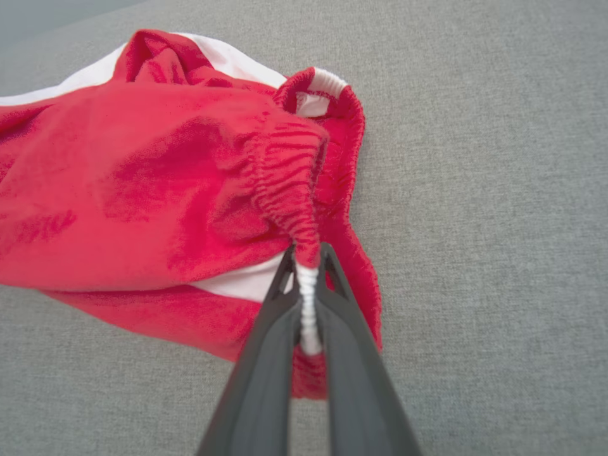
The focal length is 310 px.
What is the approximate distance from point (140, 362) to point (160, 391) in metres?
0.02

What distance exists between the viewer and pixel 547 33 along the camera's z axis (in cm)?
19.6

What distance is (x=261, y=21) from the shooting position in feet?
0.82

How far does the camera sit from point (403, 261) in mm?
159

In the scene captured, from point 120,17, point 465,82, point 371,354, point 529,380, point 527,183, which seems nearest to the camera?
point 371,354

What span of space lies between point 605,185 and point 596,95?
0.06m

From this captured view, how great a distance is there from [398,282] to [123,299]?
0.13m

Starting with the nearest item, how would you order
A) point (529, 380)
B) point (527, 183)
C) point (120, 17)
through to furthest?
point (529, 380) → point (527, 183) → point (120, 17)

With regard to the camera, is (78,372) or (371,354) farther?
(78,372)

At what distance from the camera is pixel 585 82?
178 mm

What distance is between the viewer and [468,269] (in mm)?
153

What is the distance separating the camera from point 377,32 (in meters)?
0.22

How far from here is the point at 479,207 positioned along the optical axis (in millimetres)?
162

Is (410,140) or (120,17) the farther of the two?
(120,17)

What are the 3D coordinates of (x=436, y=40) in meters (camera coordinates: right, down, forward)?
(0.089, -0.126, 0.208)

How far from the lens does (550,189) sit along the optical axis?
0.522ft

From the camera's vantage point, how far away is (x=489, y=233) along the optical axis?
0.16 m

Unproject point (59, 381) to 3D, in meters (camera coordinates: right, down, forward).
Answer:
(-0.142, 0.089, 0.173)

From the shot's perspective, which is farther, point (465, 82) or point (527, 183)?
point (465, 82)

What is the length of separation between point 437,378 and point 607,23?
0.25 metres

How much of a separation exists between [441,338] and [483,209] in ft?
0.23

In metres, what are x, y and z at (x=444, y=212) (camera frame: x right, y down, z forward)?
(0.073, -0.008, 0.164)

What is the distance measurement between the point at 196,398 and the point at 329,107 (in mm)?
175
